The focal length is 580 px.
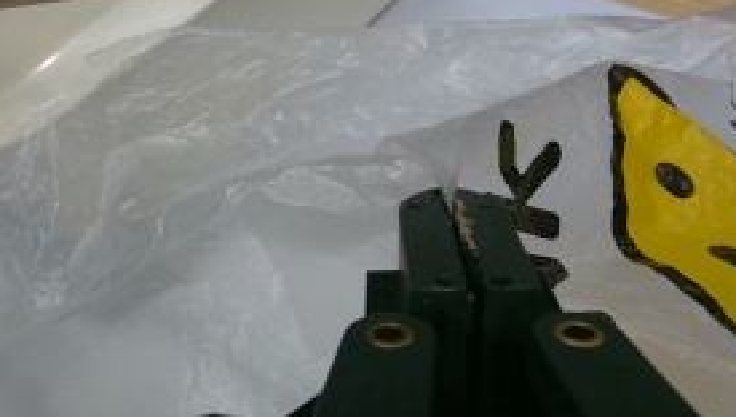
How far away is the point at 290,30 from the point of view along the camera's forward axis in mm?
292

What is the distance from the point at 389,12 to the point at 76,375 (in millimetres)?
261

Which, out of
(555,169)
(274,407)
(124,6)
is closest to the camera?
(555,169)

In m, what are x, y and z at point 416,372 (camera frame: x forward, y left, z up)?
(0.062, -0.005, -0.017)

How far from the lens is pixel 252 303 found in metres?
0.266

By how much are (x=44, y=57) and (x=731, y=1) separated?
1.449 feet

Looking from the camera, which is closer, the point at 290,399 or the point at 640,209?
the point at 640,209

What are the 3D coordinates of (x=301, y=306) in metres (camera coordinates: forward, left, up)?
(0.260, 0.029, -0.043)

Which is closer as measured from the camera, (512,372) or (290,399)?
(512,372)

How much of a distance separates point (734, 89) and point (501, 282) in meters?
0.248

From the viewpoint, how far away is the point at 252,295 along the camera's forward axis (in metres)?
0.268

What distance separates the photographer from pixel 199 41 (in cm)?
24.1

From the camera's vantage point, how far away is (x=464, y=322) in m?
0.076

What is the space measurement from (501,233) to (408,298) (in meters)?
0.021

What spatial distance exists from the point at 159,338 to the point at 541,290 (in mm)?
229

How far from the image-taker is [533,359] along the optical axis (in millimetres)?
67

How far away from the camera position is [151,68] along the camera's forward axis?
0.776ft

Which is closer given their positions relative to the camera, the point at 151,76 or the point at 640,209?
the point at 640,209

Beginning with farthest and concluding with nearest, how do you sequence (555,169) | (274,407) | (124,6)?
(124,6), (274,407), (555,169)

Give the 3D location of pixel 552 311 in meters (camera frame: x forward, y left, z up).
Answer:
(0.075, -0.024, -0.013)

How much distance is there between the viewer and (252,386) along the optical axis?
0.245m

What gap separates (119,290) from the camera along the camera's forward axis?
11.19 inches

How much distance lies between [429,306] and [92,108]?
203 millimetres
